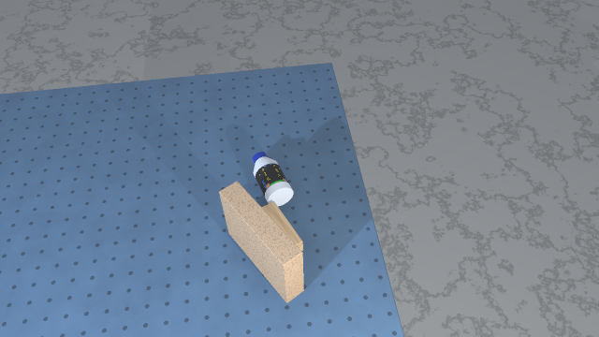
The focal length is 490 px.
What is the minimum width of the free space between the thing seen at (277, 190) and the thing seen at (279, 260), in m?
0.05 m.
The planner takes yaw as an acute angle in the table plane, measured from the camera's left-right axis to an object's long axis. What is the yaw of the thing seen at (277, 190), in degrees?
66°.
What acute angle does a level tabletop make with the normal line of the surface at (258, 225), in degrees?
90°.
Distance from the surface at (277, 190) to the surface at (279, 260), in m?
0.19 m.
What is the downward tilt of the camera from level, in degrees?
50°.
